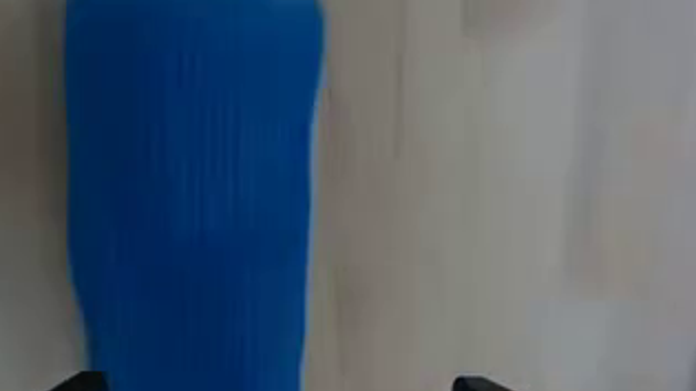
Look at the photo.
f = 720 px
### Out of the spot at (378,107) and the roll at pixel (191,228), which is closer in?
the roll at pixel (191,228)

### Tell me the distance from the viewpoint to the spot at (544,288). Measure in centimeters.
25 centimeters

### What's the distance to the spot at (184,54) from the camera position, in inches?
5 inches

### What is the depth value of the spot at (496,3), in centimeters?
20 centimeters

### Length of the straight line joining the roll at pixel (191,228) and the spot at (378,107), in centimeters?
8 centimeters

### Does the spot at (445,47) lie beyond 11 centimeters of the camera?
yes

